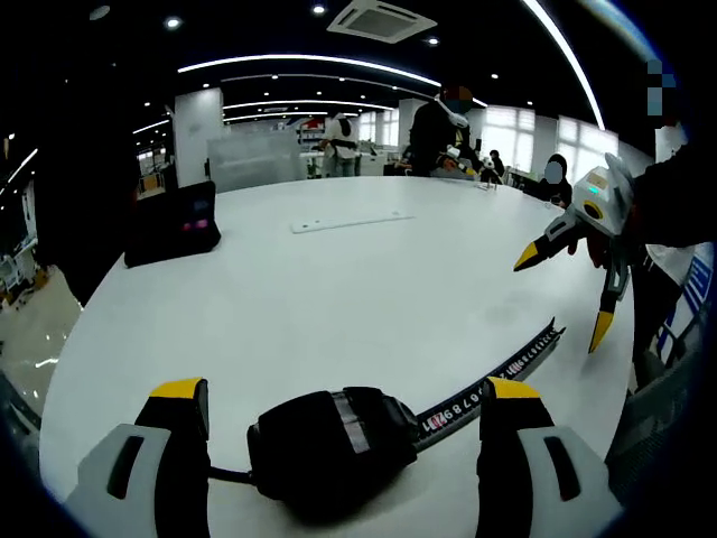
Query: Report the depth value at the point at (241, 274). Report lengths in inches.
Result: 13
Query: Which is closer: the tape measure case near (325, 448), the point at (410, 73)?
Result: tape measure case near (325, 448)
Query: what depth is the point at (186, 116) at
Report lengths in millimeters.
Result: 2796
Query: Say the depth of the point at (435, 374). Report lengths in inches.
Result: 8
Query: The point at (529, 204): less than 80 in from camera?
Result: yes
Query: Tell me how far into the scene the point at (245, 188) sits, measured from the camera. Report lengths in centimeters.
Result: 91
